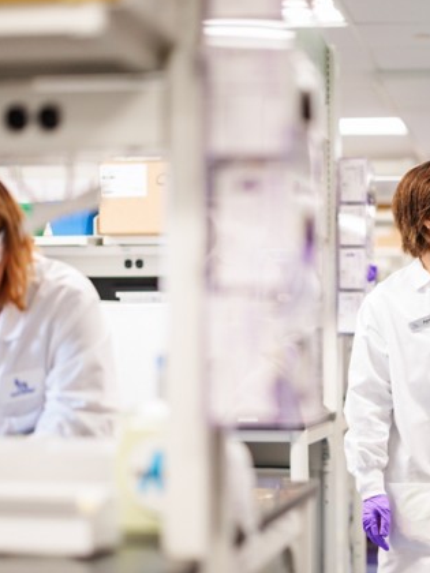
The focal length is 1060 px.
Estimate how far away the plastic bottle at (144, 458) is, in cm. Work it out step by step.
Edges: (142, 403), (138, 535)
Actual size ≈ 18.4 cm
Size in pixels = √((142 - 138)² + (535 - 403)²) = 132 px
Depth = focal length × actual size / size in pixels = 1060 × 18.4 / 132 = 147.8 cm
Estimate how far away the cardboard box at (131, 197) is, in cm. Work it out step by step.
Edges: (131, 160), (131, 235)
Actual size ≈ 25.2 cm
Size in pixels = 235 - 160 = 75 px
Depth = focal length × actual size / size in pixels = 1060 × 25.2 / 75 = 356.2 cm
